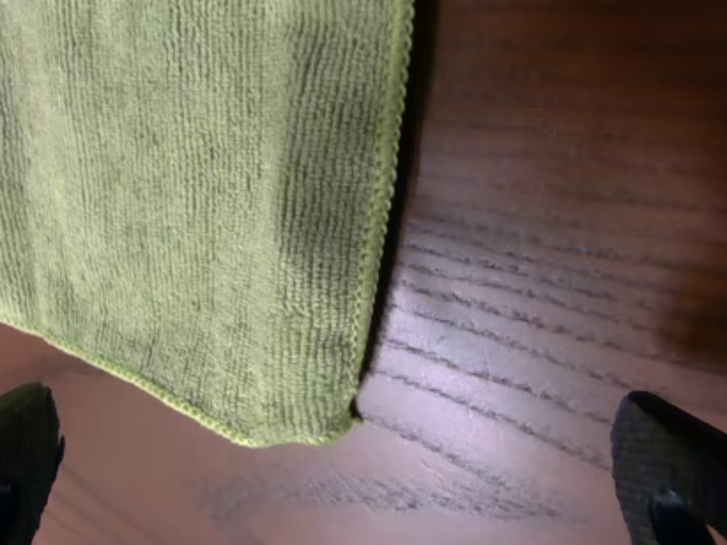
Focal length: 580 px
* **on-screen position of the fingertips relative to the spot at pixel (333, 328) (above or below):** below
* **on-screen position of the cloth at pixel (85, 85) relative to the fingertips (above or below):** above
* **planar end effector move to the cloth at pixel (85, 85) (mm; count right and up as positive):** (-68, 40)
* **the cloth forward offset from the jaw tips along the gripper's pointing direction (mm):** 87
